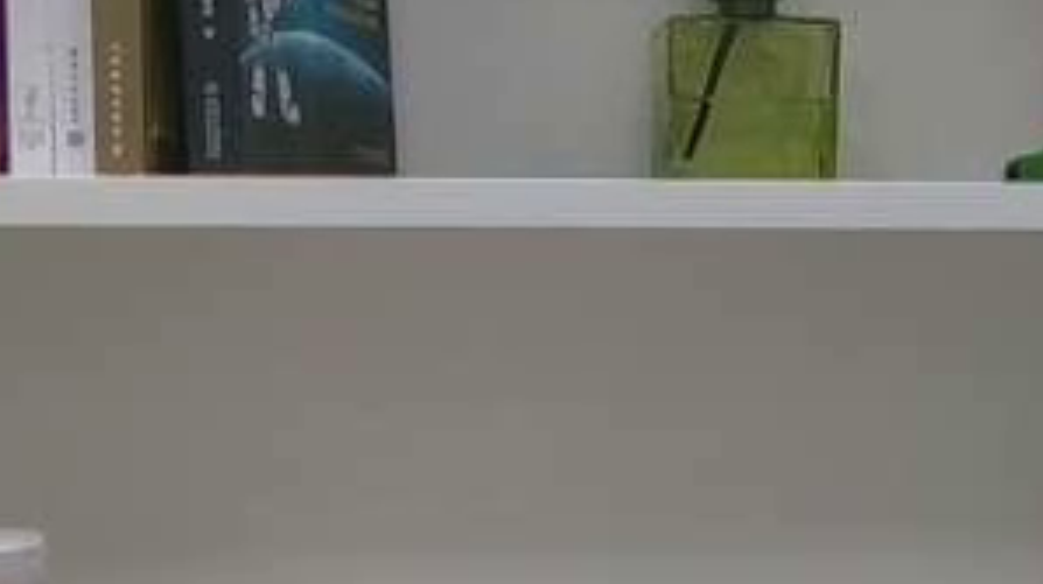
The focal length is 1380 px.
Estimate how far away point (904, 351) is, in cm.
77.7
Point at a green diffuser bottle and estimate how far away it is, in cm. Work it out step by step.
Location: (743, 75)
Edges: (659, 69), (841, 69)
Size in the image = 841 − 659 = 182 px
True size ≈ 9.5 cm
Distance = focal length × true size / size in the image = 1380 × 9.5 / 182 = 72.0 cm
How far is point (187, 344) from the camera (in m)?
0.744
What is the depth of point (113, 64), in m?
0.534
